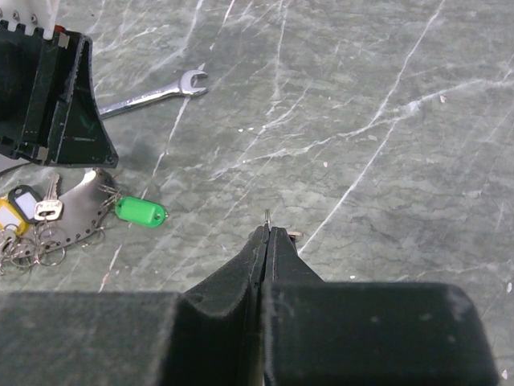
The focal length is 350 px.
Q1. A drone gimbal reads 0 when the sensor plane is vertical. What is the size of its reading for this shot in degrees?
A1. 68 deg

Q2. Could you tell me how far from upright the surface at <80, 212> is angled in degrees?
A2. 88 deg

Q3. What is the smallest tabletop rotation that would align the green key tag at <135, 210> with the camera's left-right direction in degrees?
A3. 18 deg

